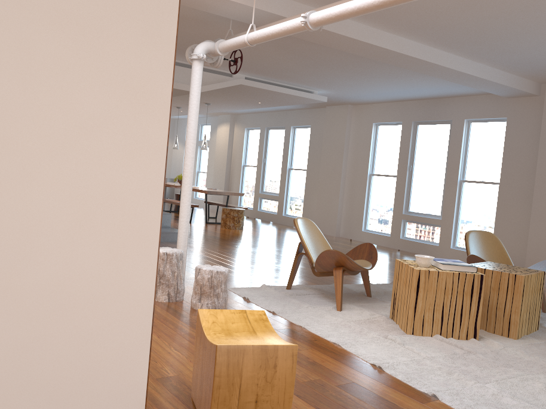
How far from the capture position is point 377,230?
10.2 metres

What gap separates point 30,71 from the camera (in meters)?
1.19

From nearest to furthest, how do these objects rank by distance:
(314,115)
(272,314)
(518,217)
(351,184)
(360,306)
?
(272,314)
(360,306)
(518,217)
(351,184)
(314,115)

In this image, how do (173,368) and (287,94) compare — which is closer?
(173,368)

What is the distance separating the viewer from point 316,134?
1172cm

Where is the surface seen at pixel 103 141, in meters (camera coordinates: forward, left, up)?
(1.29, 0.41, 0.16)

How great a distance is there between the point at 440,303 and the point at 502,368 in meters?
0.68

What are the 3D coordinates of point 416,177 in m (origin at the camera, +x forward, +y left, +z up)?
(9.51, -2.56, 0.48)

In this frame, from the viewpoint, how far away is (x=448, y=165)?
8873mm

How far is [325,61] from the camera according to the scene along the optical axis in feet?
23.1

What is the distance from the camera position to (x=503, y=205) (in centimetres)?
804

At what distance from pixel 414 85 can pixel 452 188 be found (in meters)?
1.89

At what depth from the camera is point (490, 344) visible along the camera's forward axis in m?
4.00

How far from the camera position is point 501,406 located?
2.85 metres

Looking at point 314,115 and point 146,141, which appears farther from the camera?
point 314,115

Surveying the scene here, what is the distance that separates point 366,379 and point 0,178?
246 cm

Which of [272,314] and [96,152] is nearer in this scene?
[96,152]

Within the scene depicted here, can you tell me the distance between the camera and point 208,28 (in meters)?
5.95

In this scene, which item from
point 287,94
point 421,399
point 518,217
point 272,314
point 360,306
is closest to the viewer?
point 421,399

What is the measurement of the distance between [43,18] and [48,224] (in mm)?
470

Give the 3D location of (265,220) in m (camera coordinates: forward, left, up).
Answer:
(13.20, 0.19, -0.40)

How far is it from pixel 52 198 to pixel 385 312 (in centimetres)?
392

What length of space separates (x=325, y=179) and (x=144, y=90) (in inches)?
393
